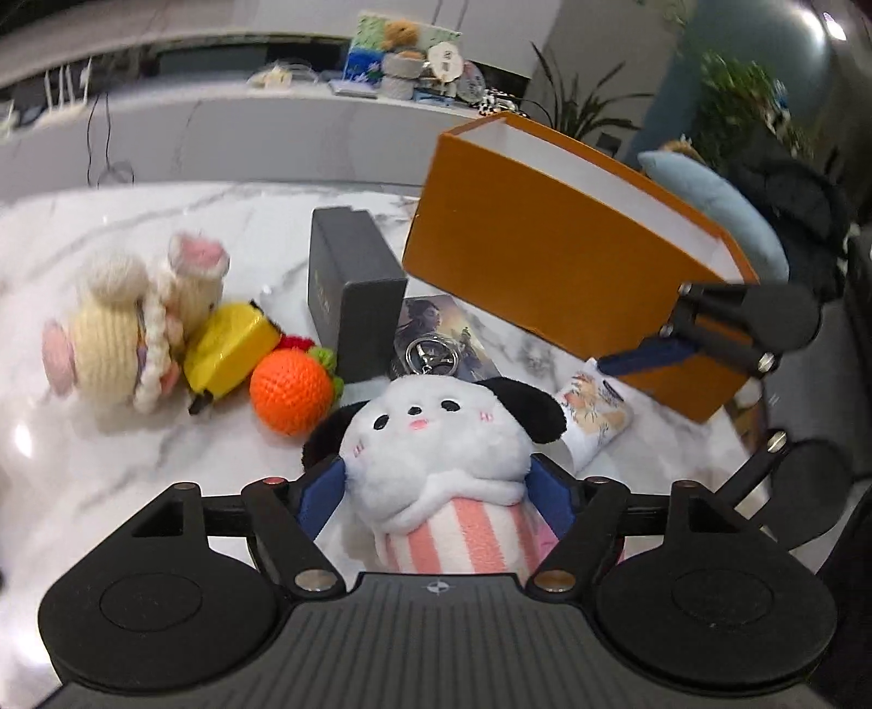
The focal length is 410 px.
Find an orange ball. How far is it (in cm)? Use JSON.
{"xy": [292, 390], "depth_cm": 17.6}
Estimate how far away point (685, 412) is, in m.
0.289
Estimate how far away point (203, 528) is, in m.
0.070
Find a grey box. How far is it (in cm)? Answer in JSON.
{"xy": [358, 281], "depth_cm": 18.1}
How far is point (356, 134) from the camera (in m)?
1.146
